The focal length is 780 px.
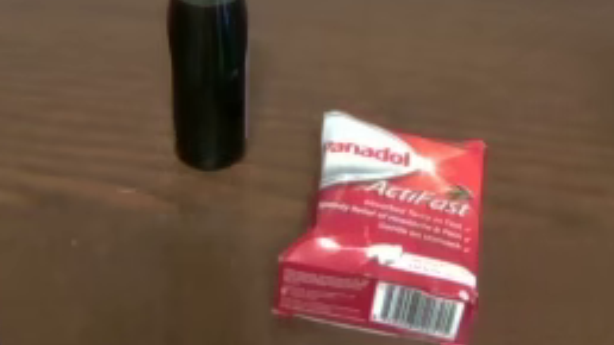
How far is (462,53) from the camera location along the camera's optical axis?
0.424m

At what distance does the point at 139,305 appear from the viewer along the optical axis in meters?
0.295

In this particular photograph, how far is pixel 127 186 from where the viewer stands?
1.108 feet

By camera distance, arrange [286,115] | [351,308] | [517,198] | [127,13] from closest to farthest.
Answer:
[351,308] < [517,198] < [286,115] < [127,13]

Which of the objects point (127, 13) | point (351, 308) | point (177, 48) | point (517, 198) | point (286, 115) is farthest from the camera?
point (127, 13)

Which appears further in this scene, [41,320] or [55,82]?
[55,82]

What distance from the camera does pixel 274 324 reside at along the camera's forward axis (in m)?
0.292

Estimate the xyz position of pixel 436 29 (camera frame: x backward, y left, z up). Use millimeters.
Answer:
(-440, -76, 83)

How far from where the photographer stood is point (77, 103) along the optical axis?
0.375 meters

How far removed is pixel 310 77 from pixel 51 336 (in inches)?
7.19

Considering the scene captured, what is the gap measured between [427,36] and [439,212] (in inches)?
6.81

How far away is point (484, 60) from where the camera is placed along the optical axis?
421 mm

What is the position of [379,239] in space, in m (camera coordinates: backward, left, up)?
(-0.276, -0.026, -0.023)

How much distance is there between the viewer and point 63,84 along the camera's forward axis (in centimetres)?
38.5

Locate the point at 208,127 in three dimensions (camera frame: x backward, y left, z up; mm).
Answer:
(-330, 41, 20)

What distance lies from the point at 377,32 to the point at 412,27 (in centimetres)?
2.3

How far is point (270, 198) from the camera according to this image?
1.107ft

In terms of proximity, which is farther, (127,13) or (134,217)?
(127,13)

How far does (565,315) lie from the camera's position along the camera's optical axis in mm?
301

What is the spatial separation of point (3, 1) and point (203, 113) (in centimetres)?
18.6

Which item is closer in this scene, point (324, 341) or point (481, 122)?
point (324, 341)

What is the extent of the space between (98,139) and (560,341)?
0.704 feet

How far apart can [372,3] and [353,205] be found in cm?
20.9
